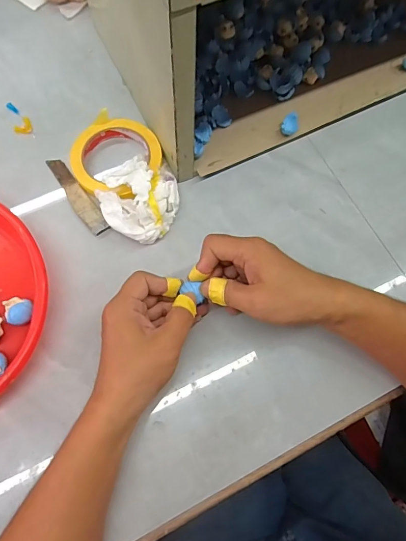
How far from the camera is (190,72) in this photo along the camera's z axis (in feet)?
1.072

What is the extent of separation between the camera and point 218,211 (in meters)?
0.455

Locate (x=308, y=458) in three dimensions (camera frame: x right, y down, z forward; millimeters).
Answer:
(144, 257, 518)

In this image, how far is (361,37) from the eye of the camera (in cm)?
52.3

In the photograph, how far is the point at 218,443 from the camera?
1.212ft

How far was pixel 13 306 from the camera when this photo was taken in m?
0.385

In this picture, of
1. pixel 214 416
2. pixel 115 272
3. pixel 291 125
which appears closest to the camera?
pixel 214 416

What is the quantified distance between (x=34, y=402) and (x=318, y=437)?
0.283 m

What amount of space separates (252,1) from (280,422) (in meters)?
0.505

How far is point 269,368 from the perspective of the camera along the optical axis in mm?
392

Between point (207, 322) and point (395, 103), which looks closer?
point (207, 322)

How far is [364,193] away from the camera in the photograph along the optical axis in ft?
1.527

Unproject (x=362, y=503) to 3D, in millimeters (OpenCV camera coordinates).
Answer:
(195, 284, 462)

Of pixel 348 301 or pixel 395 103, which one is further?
pixel 395 103

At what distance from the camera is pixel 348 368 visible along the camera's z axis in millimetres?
394

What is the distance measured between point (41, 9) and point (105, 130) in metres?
0.233

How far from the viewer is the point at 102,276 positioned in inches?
16.71

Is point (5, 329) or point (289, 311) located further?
point (5, 329)

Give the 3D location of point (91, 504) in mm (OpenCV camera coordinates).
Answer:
(-90, 190, 311)

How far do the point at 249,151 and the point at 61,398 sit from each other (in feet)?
1.138

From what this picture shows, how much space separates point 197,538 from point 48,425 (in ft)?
0.722

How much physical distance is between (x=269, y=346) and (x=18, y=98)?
0.441 meters

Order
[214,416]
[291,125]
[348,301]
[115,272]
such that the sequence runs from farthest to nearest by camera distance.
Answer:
1. [291,125]
2. [115,272]
3. [214,416]
4. [348,301]
